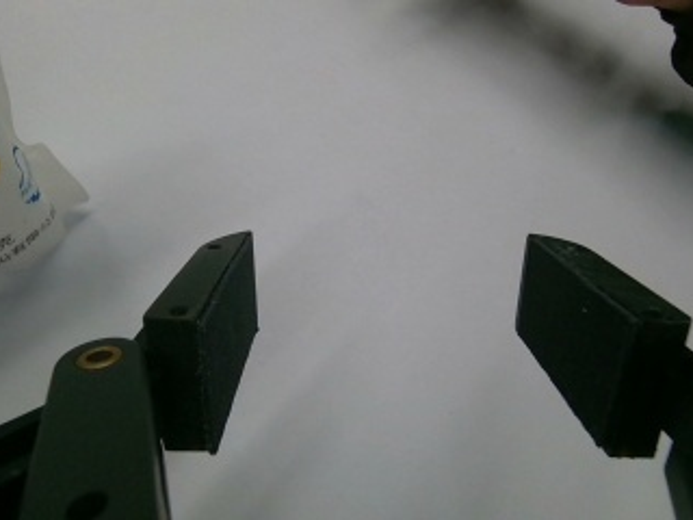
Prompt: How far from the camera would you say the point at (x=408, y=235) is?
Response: 8.8 in.

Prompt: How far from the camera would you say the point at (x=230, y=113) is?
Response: 9.2 in.

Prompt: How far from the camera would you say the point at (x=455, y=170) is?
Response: 10.0 in.

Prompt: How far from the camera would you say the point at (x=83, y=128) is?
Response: 8.1 in.

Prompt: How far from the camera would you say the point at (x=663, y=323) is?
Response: 2.8 in.

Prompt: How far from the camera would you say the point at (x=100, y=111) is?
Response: 8.4 in.

